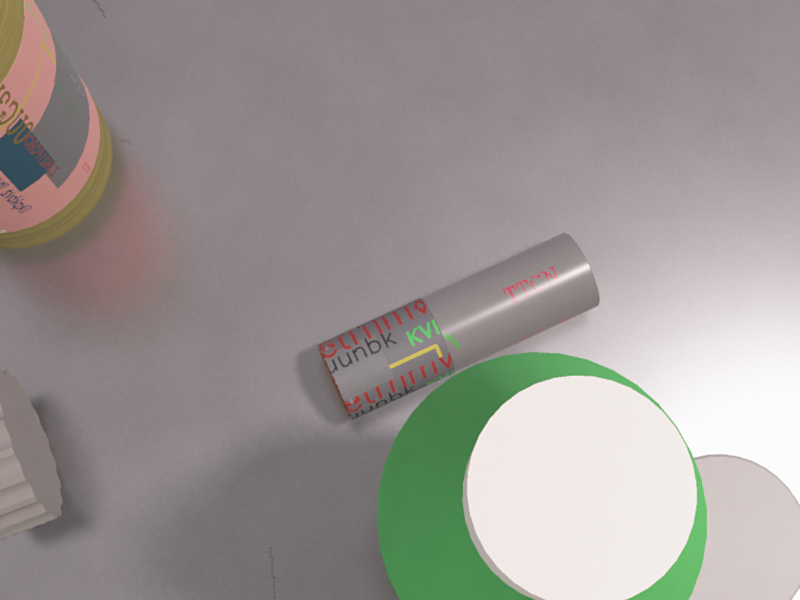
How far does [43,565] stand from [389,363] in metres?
0.10

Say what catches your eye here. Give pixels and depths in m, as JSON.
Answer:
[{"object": "bottle", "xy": [541, 489], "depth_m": 0.166}]

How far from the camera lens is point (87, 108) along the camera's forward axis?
1.047ft

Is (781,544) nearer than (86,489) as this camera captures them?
Yes

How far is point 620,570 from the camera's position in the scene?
0.16 m

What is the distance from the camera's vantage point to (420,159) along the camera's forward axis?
1.133 feet

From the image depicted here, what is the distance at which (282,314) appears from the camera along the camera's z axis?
0.34 m

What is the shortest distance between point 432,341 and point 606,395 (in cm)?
14.5

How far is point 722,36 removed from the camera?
1.160 feet

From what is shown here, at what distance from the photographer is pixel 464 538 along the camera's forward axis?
7.34 inches

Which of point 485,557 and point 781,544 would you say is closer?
point 485,557

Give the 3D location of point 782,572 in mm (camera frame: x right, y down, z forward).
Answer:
(90, 64, 300)

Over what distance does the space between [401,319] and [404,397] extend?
0.083ft

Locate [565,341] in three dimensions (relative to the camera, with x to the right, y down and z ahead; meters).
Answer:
(0.043, 0.011, 0.334)

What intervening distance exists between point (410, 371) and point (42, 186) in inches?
3.95

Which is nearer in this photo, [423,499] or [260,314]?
[423,499]

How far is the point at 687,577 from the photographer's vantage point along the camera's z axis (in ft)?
0.67

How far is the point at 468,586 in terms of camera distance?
0.19m
